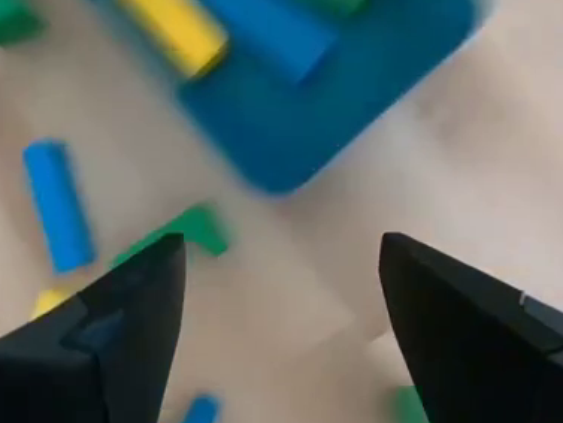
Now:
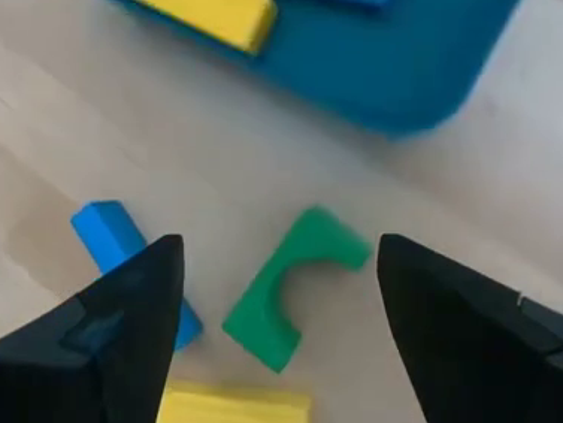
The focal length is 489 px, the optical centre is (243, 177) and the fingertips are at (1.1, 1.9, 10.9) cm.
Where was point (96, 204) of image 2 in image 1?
[48, 145]
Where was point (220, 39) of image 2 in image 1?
[179, 58]
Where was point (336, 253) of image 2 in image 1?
[205, 242]
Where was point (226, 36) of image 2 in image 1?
[184, 58]
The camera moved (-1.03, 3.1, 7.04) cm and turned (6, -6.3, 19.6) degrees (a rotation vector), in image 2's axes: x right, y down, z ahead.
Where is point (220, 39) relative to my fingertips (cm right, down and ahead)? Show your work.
Match in image 1: (179, 58)
Lens distortion: small
With the camera's turn undone = (179, 58) rotated by (-6, 6.3, -19.6) degrees = (206, 130)
Shift in y = 130 - 39 = 91 px
Pixels from centre = 130 - 177 = -47 px
Depth = (focal length · move down - pixels from centre · move ahead) / shift = (489 · 3.1 - (-47) · 7.04) / 91 = (1515.9 - (-330.88)) / 91 = 1846.78 / 91 = 20.3 cm
Right of the camera = (x - centre x) · depth / focal length = (220 - 243) · 20.3 / 489 = -1.0 cm
Down from the camera = (y - centre y) · depth / focal length = (39 - 177) · 20.3 / 489 = -5.7 cm
From the fingertips = (right, down, depth) - fingertips = (-1.0, -5.7, 20.3) - (1.1, 1.9, 10.9) = (-2.1, -7.6, 9.4) cm
Between the fingers? no
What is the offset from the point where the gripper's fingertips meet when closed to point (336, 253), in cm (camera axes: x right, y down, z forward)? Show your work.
Match in image 1: (205, 242)
Lens distortion: small
With the camera's turn undone = (205, 242) rotated by (-6, 6.3, -19.6) degrees = (291, 294)
Shift in x = 291 - 336 = -45 px
Pixels from centre = 291 - 243 = 48 px
Depth = (focal length · move right - pixels from centre · move ahead) / shift = (489 · (-1.03) - 48 · 7.04) / (-45) = (-503.67 - 337.92) / (-45) = -841.59 / (-45) = 18.7 cm
Right of the camera = (x - centre x) · depth / focal length = (336 - 243) · 18.7 / 489 = 3.6 cm
Down from the camera = (y - centre y) · depth / focal length = (253 - 177) · 18.7 / 489 = 2.9 cm
From the fingertips = (right, down, depth) - fingertips = (3.6, 2.9, 18.7) - (1.1, 1.9, 10.9) = (2.5, 1.0, 7.8) cm
Between the fingers? no
